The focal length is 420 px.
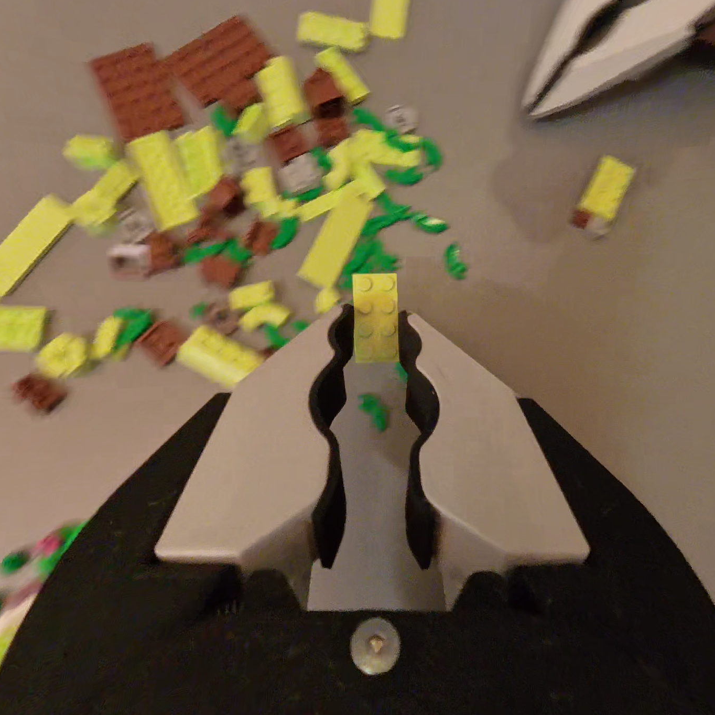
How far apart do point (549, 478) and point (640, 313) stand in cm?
17.6

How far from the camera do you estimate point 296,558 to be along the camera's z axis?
0.070m

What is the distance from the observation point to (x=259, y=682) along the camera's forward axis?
1.88 inches

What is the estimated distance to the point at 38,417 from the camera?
188 mm

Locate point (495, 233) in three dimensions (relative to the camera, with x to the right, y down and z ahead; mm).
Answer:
(71, -63, 211)

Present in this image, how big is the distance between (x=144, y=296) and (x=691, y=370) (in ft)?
0.871

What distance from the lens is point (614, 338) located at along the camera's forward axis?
202 millimetres

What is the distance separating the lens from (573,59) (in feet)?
0.624

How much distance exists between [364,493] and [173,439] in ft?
0.380

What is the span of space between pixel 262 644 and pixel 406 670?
1.7 centimetres

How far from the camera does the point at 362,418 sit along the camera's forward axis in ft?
0.630

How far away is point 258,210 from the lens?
0.683ft

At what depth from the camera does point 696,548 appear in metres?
0.184

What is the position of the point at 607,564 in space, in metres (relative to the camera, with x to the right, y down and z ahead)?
(0.038, 0.031, 0.061)

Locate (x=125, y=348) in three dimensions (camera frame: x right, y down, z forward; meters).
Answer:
(-0.100, -0.004, 0.192)

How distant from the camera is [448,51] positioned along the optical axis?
0.229 meters
